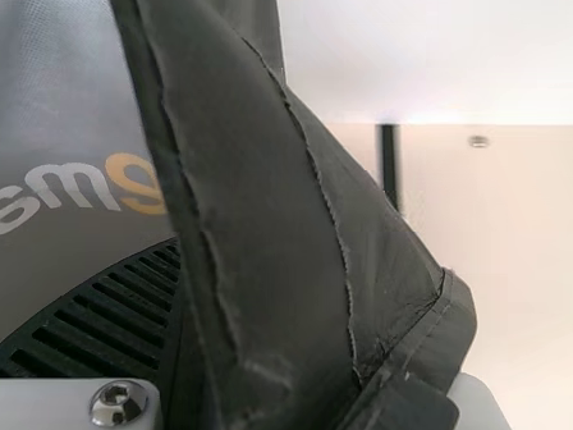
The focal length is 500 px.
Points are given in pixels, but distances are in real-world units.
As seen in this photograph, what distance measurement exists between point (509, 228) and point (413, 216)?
0.09 meters

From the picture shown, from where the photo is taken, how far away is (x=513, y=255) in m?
0.46

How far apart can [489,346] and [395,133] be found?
0.731 ft

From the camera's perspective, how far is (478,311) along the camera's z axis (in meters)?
0.44

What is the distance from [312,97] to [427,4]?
14.2 centimetres

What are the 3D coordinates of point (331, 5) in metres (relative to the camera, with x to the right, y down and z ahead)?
(0.035, -0.164, 0.394)

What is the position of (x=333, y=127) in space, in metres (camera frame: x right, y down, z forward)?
(0.049, -0.092, 0.529)

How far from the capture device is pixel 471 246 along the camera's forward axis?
46.3cm

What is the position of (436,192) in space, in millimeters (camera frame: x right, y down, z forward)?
(144, -22, 489)

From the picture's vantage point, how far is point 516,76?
45.2cm

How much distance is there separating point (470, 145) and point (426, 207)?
0.281ft

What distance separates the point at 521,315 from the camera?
43.3 centimetres

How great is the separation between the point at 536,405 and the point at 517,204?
178mm

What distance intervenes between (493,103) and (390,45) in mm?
129

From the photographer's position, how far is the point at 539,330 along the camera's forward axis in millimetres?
426

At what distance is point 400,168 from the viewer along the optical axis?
19.83 inches

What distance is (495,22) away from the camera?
401 mm

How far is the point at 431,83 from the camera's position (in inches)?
18.42
